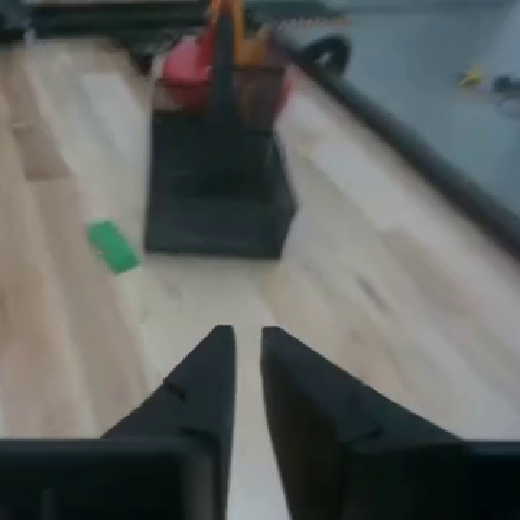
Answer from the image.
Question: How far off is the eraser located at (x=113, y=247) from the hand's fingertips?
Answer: roughly 0.247 meters

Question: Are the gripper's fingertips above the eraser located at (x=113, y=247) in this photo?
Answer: no

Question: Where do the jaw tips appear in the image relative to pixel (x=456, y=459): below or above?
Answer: above

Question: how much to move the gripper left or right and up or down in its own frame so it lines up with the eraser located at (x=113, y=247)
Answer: left by 0.077 meters, down by 0.055 meters

